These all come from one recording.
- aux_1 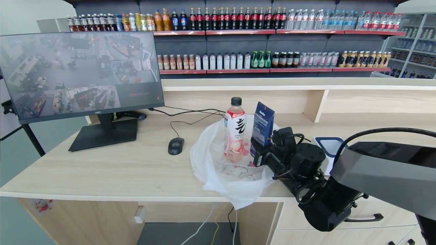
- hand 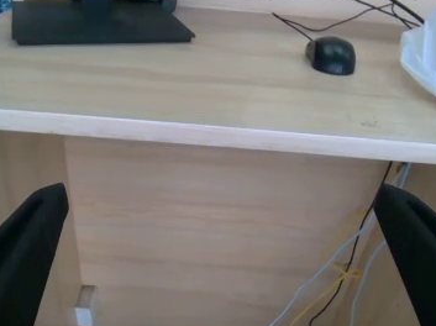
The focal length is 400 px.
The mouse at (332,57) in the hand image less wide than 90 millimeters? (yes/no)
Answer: yes
